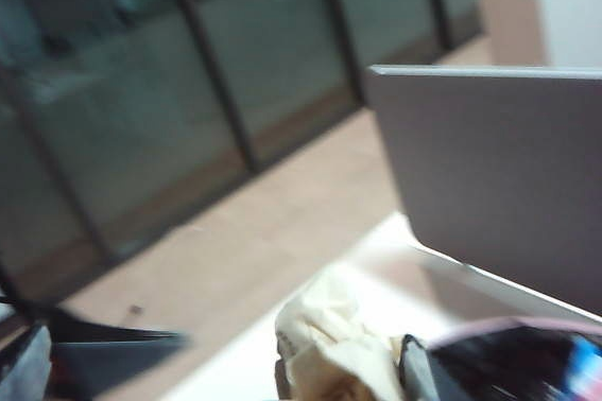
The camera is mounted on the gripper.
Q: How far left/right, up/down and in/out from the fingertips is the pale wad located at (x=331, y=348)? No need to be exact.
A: Looks like 0.02 m to the right, 0.00 m down and 0.00 m forward.
